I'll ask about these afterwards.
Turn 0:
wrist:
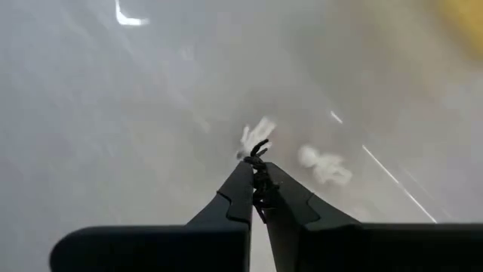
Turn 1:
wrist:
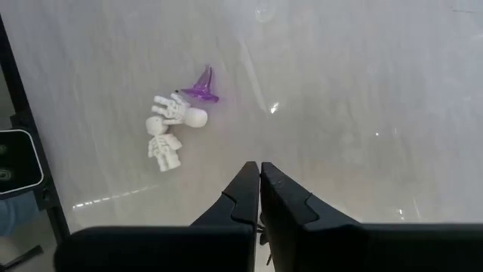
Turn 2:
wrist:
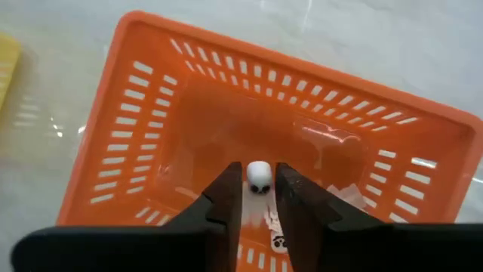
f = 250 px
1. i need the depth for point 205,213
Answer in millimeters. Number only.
64
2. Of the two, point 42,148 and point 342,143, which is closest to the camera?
point 342,143
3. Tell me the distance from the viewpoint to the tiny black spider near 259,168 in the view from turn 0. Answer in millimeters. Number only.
104
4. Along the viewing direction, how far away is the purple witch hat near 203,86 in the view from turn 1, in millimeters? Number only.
152
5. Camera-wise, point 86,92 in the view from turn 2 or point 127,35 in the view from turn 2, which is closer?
point 127,35 in the view from turn 2
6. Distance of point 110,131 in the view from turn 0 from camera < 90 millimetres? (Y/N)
N
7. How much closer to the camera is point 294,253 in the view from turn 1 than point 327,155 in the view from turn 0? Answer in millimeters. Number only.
104
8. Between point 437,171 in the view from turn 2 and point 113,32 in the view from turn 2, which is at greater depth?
point 113,32 in the view from turn 2
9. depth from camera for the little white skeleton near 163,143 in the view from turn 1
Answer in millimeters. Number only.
155
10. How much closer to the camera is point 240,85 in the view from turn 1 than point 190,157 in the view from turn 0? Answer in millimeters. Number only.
37
